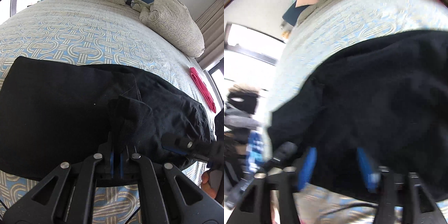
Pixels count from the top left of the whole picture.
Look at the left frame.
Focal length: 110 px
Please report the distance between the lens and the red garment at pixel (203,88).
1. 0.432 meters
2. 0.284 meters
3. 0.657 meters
1.
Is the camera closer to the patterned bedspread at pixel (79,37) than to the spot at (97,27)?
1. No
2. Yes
2.
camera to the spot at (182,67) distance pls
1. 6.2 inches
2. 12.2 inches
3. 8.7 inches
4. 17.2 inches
4.
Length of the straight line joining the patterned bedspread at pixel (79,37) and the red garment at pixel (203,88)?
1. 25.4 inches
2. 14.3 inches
1.
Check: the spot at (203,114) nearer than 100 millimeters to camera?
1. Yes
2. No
2.
